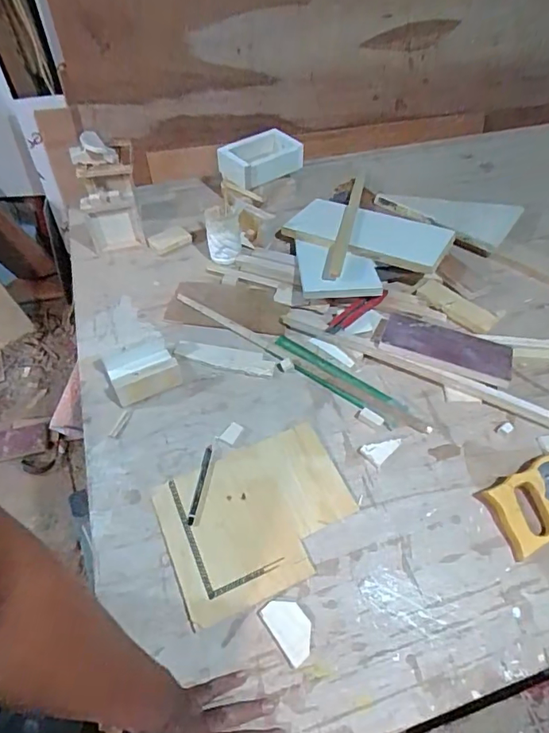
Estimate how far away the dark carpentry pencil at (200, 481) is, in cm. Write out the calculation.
Edge pixels: (211, 445), (189, 526)
Physical span across the line of sight ~ 11.8 cm
Span in the image = sqrt((211 - 189)**2 + (526 - 445)**2) = 84 px
Focal length ~ 480 px
Depth = focal length * physical span / span in the image = 480 * 11.8 / 84 = 67.4 cm
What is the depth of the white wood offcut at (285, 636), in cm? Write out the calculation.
Edge pixels: (270, 600), (308, 657)
Physical span across the line of sight ~ 8.0 cm
Span in the image = sqrt((308 - 270)**2 + (657 - 600)**2) = 69 px
Depth = focal length * physical span / span in the image = 480 * 8.0 / 69 = 55.7 cm
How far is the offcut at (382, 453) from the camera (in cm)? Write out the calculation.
Edge pixels: (400, 438), (373, 466)
Physical span across the line of sight ~ 5.6 cm
Span in the image = sqrt((400 - 373)**2 + (466 - 438)**2) = 39 px
Depth = focal length * physical span / span in the image = 480 * 5.6 / 39 = 68.9 cm
